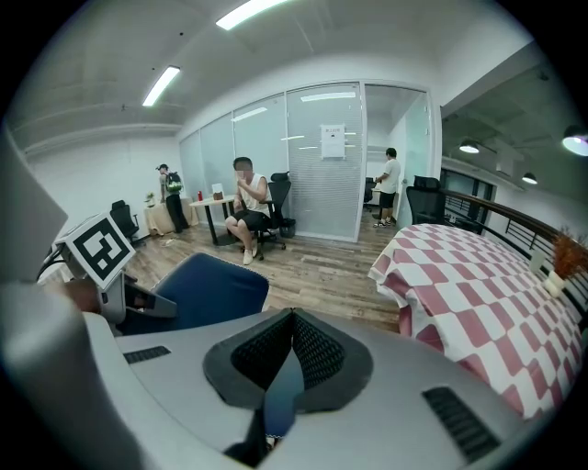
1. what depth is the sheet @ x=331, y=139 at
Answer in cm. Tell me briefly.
The sheet @ x=331, y=139 sits about 165.0 cm away.
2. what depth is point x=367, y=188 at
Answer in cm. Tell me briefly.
Point x=367, y=188 sits about 383.5 cm away.
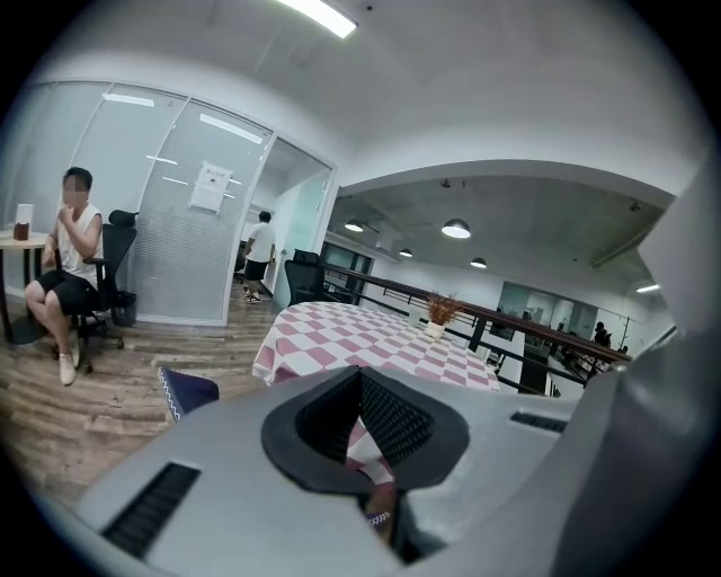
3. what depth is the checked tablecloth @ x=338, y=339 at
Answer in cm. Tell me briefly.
The checked tablecloth @ x=338, y=339 sits about 58.9 cm away.
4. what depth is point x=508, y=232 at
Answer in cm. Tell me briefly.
Point x=508, y=232 sits about 384.9 cm away.
